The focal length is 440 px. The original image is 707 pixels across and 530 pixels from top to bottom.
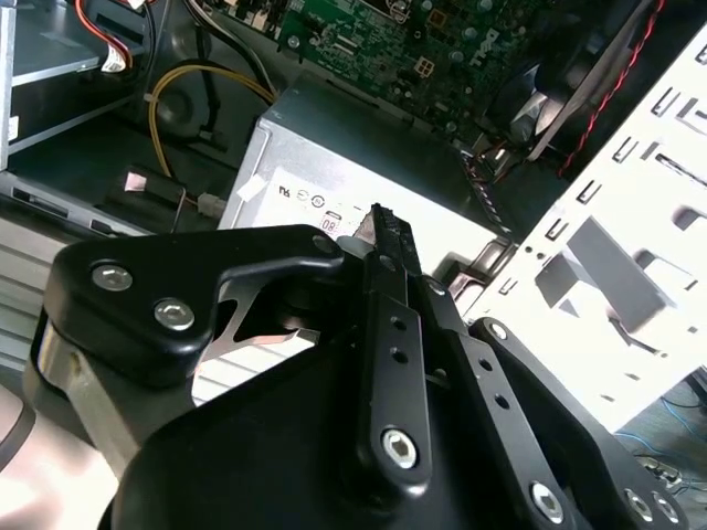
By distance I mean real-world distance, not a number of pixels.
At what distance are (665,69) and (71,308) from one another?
21.6cm

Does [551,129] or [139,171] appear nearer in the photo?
[551,129]

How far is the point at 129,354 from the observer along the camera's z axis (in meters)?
0.070

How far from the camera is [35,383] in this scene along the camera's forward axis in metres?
0.082

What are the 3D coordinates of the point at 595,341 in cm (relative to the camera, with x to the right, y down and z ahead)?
(26.0, 8.6, 46.3)

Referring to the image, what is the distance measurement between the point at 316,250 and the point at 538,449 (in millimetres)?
68

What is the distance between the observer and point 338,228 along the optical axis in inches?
8.91

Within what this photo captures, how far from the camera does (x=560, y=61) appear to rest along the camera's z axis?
0.211 m

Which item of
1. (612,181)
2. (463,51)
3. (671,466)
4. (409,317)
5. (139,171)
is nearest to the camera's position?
(409,317)

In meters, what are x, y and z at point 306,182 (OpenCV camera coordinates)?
(-0.022, -0.038, 0.214)

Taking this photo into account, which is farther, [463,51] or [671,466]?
[671,466]

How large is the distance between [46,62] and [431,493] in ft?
0.903

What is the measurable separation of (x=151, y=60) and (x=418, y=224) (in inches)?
9.64

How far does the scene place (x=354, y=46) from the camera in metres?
0.309

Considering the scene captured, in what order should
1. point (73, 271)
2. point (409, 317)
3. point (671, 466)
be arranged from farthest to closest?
1. point (671, 466)
2. point (409, 317)
3. point (73, 271)

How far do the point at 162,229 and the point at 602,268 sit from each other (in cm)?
30.6

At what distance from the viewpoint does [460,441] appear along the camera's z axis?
8.1 centimetres

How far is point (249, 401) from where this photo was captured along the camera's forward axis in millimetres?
70

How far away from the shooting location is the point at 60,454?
38.7 centimetres

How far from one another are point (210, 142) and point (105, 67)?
0.102 m

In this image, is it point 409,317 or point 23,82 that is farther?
point 23,82

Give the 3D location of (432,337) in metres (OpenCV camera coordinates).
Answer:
(0.019, 0.018, 0.105)

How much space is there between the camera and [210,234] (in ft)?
0.325
